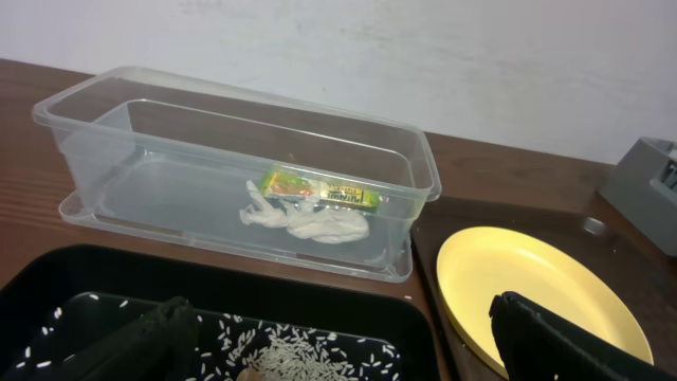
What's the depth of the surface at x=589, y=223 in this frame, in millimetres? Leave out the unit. 451
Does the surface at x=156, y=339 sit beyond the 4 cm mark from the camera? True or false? true
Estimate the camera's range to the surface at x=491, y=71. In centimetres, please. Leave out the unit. 56.8
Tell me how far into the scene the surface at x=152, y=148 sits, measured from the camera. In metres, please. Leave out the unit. 0.246
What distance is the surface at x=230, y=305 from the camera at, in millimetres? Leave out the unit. 252
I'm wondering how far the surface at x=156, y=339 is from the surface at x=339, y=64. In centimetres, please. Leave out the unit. 53.2
